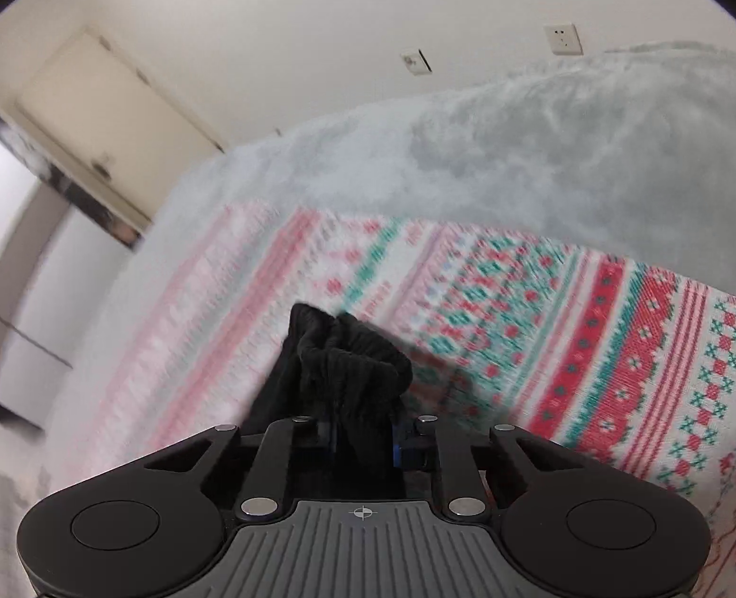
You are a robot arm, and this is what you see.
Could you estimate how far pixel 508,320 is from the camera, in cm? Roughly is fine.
17 cm
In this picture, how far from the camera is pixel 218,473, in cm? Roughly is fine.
7 cm
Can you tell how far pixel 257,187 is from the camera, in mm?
499 mm
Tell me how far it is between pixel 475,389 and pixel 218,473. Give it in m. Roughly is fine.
0.12 m
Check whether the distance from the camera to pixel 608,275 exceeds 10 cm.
Yes
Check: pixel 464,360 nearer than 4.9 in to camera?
No
